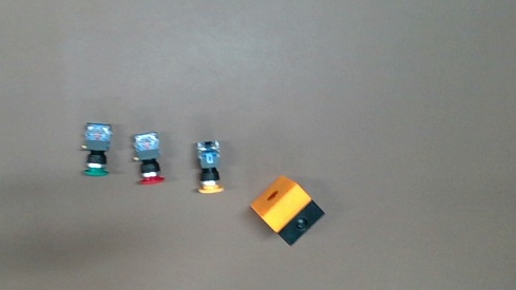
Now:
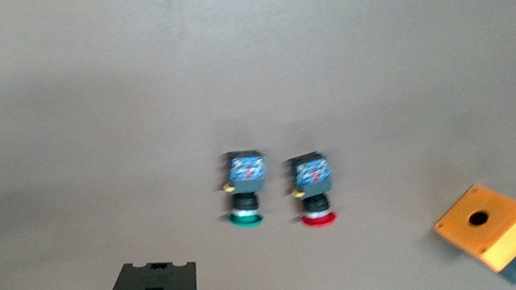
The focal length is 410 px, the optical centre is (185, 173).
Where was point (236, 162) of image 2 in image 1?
[90, 127]
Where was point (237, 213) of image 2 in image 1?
[88, 165]
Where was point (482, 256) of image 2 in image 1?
[265, 219]
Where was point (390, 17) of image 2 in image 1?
[209, 43]
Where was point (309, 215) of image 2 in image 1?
[143, 176]
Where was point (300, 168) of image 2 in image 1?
[137, 137]
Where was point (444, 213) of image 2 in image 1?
[259, 195]
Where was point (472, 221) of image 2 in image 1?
[269, 198]
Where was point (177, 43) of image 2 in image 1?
[58, 42]
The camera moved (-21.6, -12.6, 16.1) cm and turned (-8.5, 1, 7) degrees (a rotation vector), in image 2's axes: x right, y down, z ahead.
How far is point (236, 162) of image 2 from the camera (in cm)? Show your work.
Match in image 1: (90, 127)
Lens distortion: small
Corrected for the turn = (90, 127) rotated by (8.5, -1, -7) degrees = (71, 77)
Parallax in x = 71 - 236 = -165 px
Pixels from centre = 71 - 185 = -114 px
Depth = (focal length · move right - pixels from centre · move ahead) / parallax = (410 · (-21.6) - (-114) · 16.1) / (-165) = (-8856 - (-1835.4)) / (-165) = -7020.6 / (-165) = 42.5 cm
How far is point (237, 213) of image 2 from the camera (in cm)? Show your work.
Match in image 1: (88, 165)
Lens distortion: small
Corrected for the turn = (88, 165) rotated by (8.5, -1, -7) degrees = (75, 116)
Parallax in x = 75 - 237 = -162 px
Pixels from centre = 75 - 185 = -110 px
Depth = (focal length · move right - pixels from centre · move ahead) / parallax = (410 · (-21.6) - (-110) · 16.1) / (-162) = (-8856 - (-1771)) / (-162) = -7085 / (-162) = 43.7 cm
